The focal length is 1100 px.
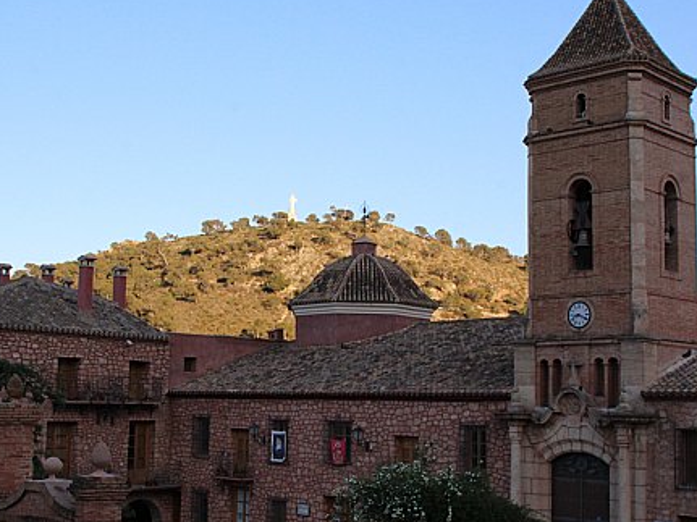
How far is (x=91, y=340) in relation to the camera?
37.1m

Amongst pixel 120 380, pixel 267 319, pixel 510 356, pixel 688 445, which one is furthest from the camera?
pixel 267 319

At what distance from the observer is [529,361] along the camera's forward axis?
28.3 m

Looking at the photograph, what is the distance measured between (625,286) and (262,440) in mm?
13852

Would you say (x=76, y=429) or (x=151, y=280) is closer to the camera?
(x=76, y=429)

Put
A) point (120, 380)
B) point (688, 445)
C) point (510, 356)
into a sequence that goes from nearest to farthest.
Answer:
point (688, 445), point (510, 356), point (120, 380)

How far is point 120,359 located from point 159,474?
13.9ft

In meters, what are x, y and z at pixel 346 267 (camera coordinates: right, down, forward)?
(-0.06, 0.24, 40.45)

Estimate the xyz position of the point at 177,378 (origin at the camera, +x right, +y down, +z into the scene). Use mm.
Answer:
(-6133, 4227, 39248)

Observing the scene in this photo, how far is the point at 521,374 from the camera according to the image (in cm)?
2851

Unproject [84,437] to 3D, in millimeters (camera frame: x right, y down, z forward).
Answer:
(-8771, 5868, 36496)

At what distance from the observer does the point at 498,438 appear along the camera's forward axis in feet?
95.5

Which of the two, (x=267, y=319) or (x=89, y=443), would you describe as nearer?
(x=89, y=443)

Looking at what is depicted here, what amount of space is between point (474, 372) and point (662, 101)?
900cm

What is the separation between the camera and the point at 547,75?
28.9 metres

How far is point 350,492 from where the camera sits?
2491 centimetres

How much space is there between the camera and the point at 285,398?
114ft

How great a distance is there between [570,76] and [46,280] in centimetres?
2353

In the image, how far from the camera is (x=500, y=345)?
106 ft

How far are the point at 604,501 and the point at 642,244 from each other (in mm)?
6417

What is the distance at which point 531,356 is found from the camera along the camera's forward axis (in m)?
28.3

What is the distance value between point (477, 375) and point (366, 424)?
12.7ft

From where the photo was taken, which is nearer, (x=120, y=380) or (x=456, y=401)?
(x=456, y=401)
